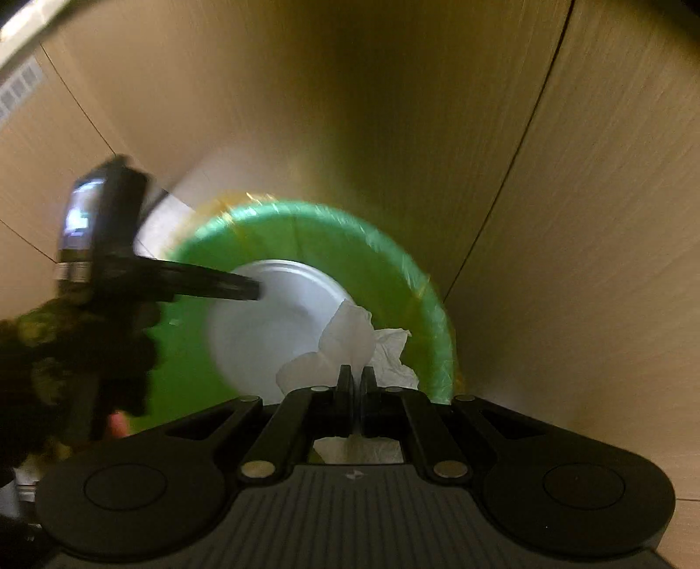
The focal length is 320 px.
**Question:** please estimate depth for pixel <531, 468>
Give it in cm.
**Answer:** 5.1 cm.

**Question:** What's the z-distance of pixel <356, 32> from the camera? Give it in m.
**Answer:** 0.129 m.

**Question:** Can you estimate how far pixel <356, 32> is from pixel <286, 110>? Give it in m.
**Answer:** 0.101 m.

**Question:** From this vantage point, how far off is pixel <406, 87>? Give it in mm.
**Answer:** 147 mm.

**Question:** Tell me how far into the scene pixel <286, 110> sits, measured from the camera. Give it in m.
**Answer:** 0.215 m.

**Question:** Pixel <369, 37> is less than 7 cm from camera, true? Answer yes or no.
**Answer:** No.

